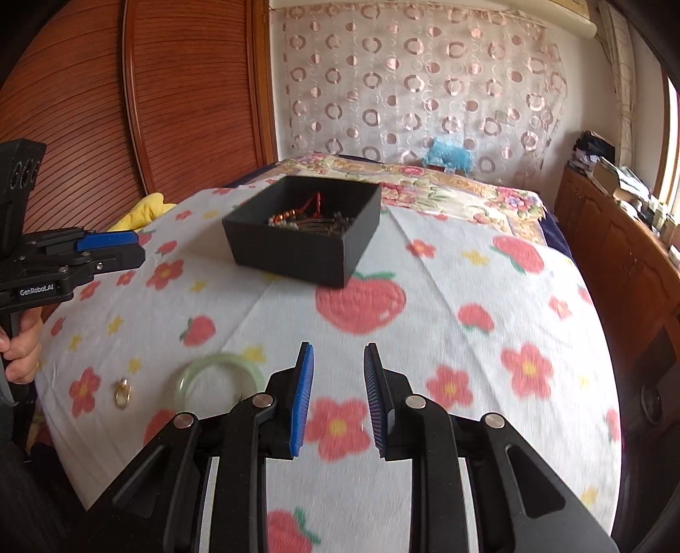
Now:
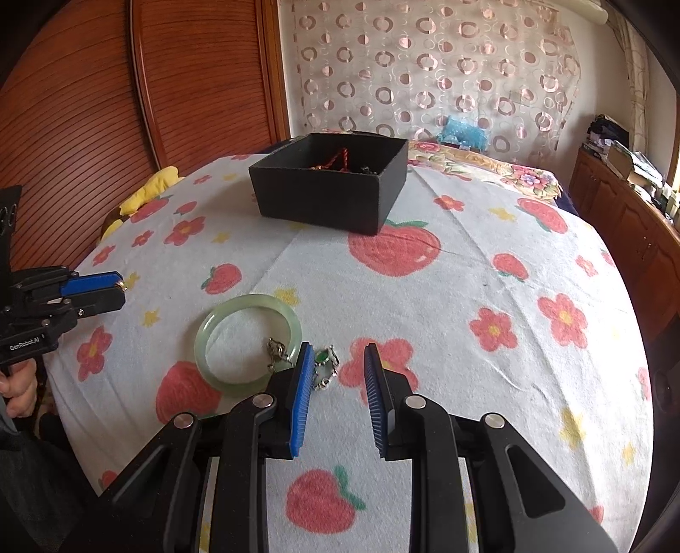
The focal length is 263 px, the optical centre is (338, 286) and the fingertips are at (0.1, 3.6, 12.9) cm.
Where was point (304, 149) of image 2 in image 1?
[280, 192]
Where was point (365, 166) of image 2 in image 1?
[337, 211]
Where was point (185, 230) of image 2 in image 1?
[165, 273]
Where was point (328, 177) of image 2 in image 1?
[295, 235]
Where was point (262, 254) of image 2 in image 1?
[235, 307]
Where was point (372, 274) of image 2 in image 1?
[335, 332]
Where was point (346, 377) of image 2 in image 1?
[306, 435]
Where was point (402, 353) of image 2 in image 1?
[357, 412]
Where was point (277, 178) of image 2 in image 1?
[248, 232]
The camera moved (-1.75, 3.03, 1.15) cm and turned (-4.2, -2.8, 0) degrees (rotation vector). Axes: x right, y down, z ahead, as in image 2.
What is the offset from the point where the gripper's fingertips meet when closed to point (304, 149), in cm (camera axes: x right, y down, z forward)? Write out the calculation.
In image 1: (280, 192)
Lens distortion: too large to triangulate
Estimated depth: about 29.0 cm
Right of the camera: about -4.2 cm
Down from the camera: about -17.0 cm
From the fingertips = (right, down, depth) - fingertips = (-4.2, -17.0, 29.0) - (0.1, 3.6, 12.9) = (-4.3, -20.6, 16.1) cm
Between the fingers? no
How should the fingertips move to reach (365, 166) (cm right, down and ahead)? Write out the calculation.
In image 1: (337, 211)
Lens distortion: too large to triangulate
Estimated depth: about 29.3 cm
Right of the camera: about 3.2 cm
Down from the camera: about -14.6 cm
From the fingertips = (right, down, depth) - fingertips = (3.2, -14.6, 29.3) - (0.1, 3.6, 12.9) = (3.1, -18.2, 16.4) cm
Between the fingers? no
